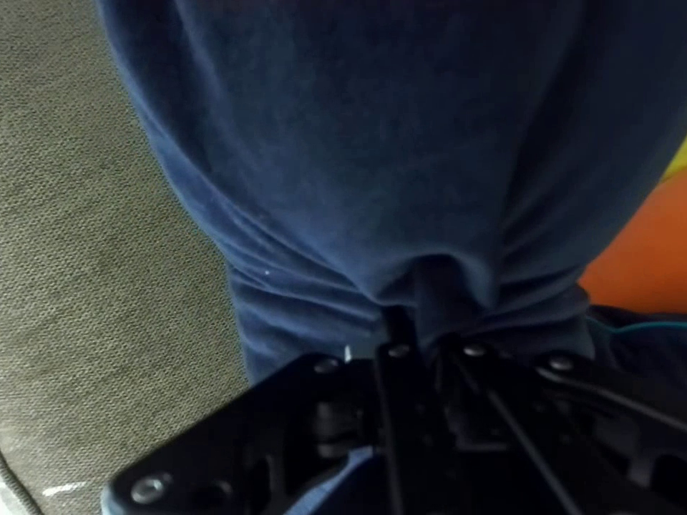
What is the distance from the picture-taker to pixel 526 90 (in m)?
0.121

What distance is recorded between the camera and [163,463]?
88 millimetres

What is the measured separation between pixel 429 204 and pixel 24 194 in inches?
13.68

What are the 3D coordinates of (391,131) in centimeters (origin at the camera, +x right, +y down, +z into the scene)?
(1.1, -2.9, 12.3)

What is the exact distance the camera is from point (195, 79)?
13.5 centimetres

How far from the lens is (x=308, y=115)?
0.411 feet

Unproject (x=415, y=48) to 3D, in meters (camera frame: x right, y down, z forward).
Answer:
(0.016, -0.047, 0.119)

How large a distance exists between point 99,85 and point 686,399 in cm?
42.1

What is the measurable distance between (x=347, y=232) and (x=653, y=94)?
0.253ft

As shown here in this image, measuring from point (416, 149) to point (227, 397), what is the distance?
35.6 centimetres

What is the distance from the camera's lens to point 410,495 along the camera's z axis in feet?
0.243

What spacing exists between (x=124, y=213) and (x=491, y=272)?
334mm

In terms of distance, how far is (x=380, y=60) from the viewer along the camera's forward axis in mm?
120

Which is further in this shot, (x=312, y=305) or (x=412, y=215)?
(x=312, y=305)

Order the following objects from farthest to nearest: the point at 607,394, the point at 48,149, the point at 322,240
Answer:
the point at 48,149
the point at 322,240
the point at 607,394

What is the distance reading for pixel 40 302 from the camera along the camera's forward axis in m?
0.369

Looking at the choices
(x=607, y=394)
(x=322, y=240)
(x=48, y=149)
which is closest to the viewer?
(x=607, y=394)

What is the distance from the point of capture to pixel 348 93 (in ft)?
0.402

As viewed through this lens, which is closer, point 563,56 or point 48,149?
point 563,56

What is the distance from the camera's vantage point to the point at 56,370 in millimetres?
374

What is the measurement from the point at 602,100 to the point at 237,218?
9.5 cm

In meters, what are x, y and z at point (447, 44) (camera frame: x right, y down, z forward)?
(0.023, -0.047, 0.117)

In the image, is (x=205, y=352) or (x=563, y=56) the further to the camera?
(x=205, y=352)
